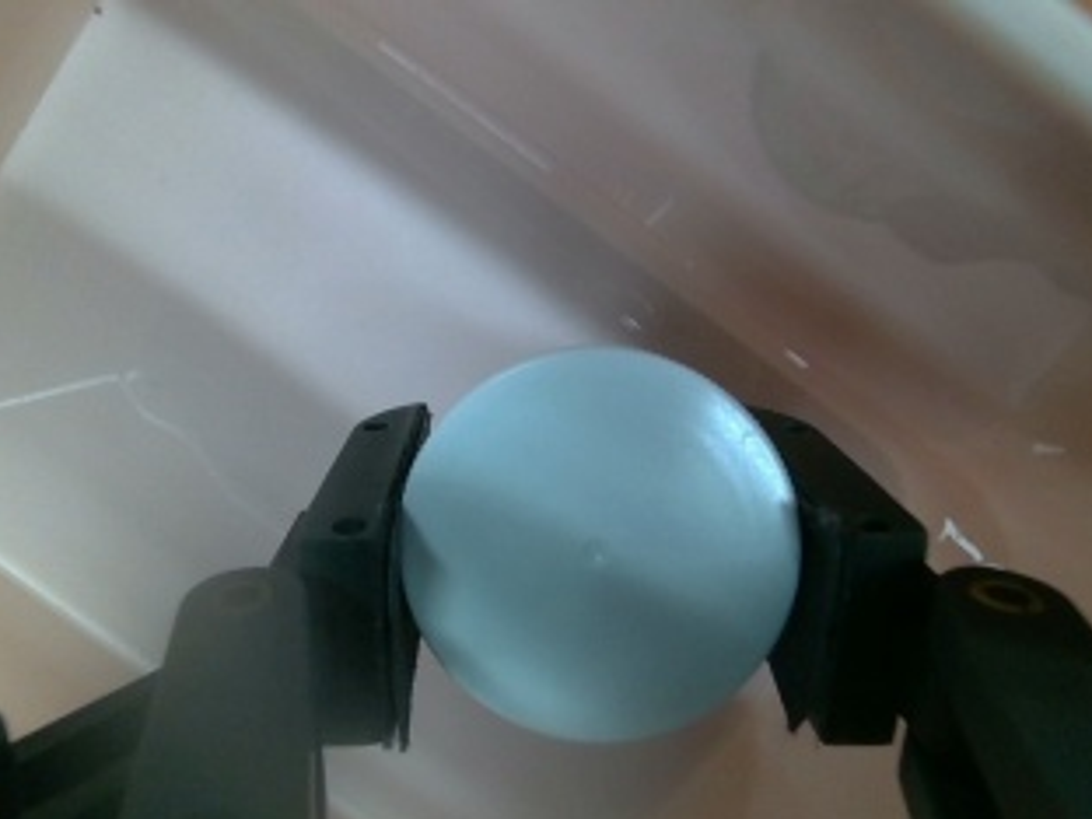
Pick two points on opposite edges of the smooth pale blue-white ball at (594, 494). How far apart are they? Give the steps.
True span ≈ 4.1 cm
Opposite edges: (578, 350), (622, 740)
Span in the image = √((622 - 578)² + (740 - 350)²) = 392 px
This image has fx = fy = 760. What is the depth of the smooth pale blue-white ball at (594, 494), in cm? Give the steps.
Distance = focal length · true span / span in the image = 760 · 4.1 / 392 = 7.9 cm
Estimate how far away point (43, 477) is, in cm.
17.1
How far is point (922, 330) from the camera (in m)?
0.16
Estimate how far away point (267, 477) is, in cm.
16.8
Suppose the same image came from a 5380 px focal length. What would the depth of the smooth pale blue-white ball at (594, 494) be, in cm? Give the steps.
Distance = focal length · true span / span in the image = 5380 · 4.1 / 392 = 56.3 cm
